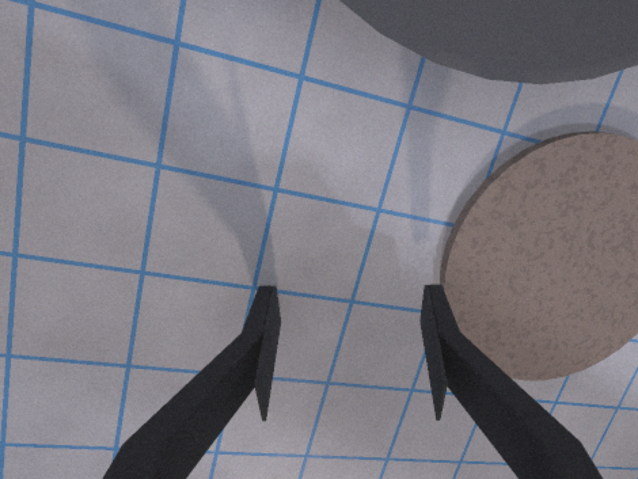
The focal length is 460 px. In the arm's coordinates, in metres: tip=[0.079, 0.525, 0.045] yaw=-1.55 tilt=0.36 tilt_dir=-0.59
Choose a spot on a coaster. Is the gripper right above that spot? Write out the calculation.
Coaster: pixel (565, 253)
Spot straight below the gripper: (344, 290)
Offset right in the picture ~ 0.073 m
Offset up in the picture ~ 0.007 m
Picture right, in the arm's axes = (cos(yaw), sin(yaw)) = (cos(-1.55), sin(-1.55)) = (0.021, -1.000)
Picture up, in the arm's axes = (-sin(yaw), cos(yaw)) = (1.000, 0.021)
Move = offset right * picture right + offset up * picture up = 0.073 * (0.021, -1.000) + 0.007 * (1.000, 0.021) = (0.009, -0.073) m
New position = tip + move = (0.079, 0.525) + (0.009, -0.073) = (0.088, 0.452) m
Distance to move = sqrt(0.009**2 + (-0.073)**2) = 0.074 m
Lined up (within 0.02 m)? 0.074 >= 0.02, so no
